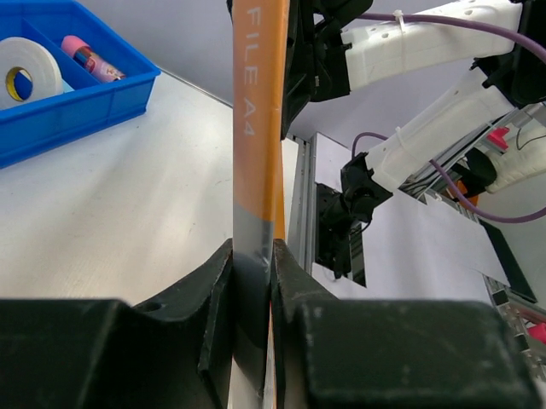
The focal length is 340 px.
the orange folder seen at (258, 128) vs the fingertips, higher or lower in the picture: higher
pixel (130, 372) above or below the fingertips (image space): below
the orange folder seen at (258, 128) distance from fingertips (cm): 7
